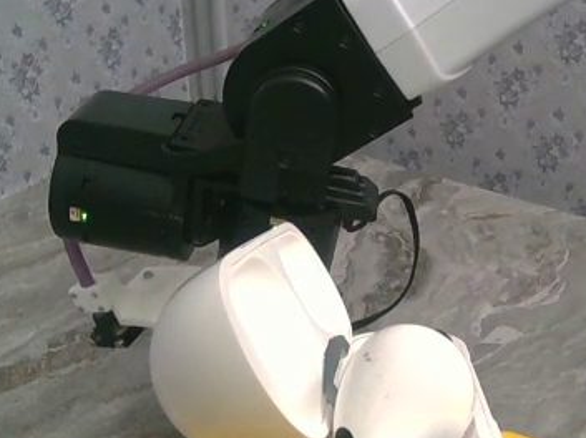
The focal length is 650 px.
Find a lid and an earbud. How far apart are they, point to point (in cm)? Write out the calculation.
Lid: pixel (241, 342), depth ≈ 6.4 cm
Earbud: pixel (407, 387), depth ≈ 6.7 cm
Difference across the image ≈ 1.7 cm
Depth difference = 6.7 - 6.4 = 0.3 cm
Straight-line distance = sqrt(difference across the image^2 + depth difference^2) = sqrt(1.7^2 + 0.3^2) = 1.7 cm
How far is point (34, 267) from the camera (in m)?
0.549
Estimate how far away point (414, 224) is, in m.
0.624
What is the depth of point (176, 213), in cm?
26.7
